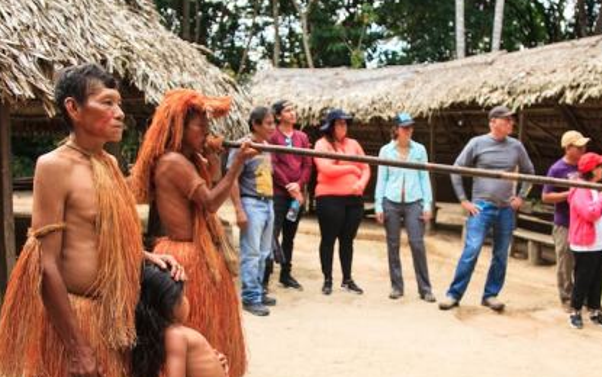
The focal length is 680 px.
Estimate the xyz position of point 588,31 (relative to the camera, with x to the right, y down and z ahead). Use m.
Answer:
(8.88, -4.87, 20.73)

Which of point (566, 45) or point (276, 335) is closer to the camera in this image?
point (276, 335)

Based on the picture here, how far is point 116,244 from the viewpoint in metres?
2.12

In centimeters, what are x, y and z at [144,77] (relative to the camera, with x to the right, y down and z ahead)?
(-143, -101, 639)

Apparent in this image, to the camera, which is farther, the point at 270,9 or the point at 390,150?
the point at 270,9

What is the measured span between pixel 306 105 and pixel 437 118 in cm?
241

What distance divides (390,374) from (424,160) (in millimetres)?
2808

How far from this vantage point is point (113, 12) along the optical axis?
6.94m

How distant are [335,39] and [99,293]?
19478 millimetres

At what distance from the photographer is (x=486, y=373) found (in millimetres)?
4417

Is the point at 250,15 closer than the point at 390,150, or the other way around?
the point at 390,150

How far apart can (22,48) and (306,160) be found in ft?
10.3

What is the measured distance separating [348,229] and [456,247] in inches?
171

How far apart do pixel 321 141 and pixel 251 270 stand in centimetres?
145

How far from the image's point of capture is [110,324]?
82.1 inches

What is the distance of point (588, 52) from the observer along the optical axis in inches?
331

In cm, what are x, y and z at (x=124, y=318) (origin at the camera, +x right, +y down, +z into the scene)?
(-54, 40, 210)

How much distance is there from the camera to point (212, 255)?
10.6 feet

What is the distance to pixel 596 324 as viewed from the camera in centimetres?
582

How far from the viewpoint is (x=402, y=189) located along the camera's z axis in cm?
650

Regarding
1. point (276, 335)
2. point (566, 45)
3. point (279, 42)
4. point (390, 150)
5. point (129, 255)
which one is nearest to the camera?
point (129, 255)

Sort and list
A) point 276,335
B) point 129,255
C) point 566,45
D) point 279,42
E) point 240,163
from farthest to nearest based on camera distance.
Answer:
point 279,42, point 566,45, point 276,335, point 240,163, point 129,255

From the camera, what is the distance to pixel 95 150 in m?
2.18
